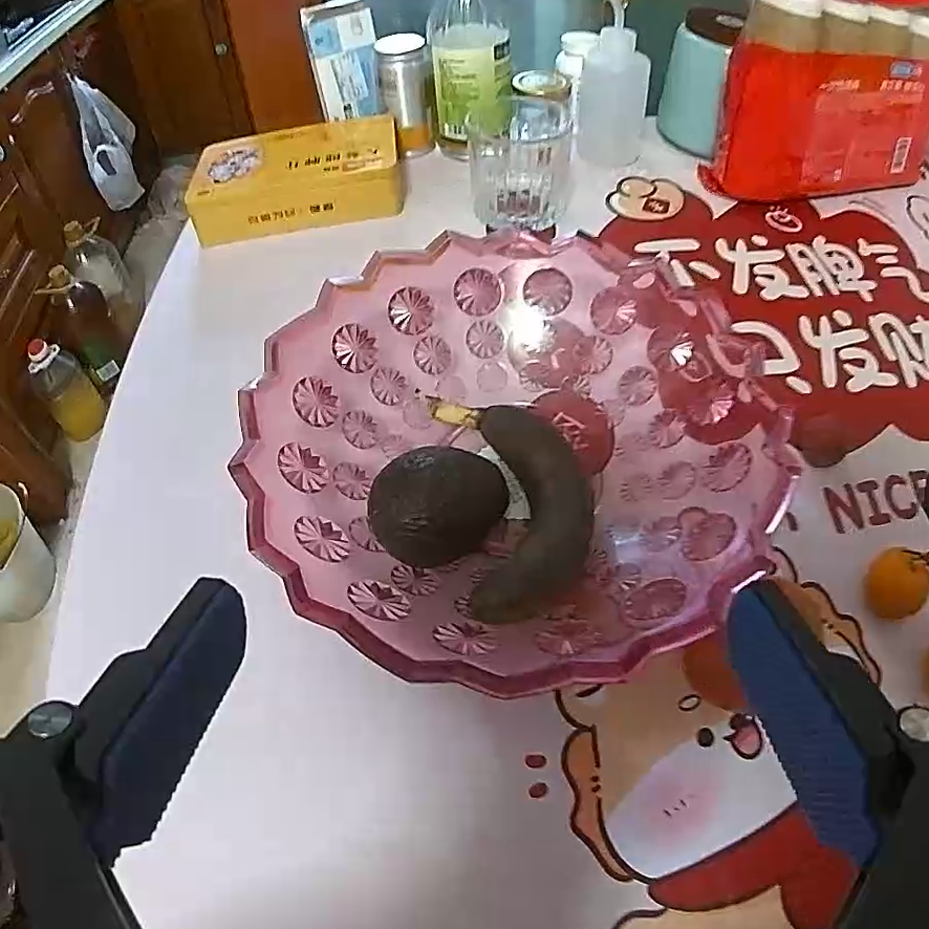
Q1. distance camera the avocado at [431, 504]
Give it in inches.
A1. 11.1 inches.

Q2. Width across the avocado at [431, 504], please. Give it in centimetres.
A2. 5.7 centimetres.

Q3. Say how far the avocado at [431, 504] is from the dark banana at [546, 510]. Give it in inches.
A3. 2.4 inches.

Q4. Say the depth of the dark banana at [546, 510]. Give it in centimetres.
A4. 31.1 centimetres.

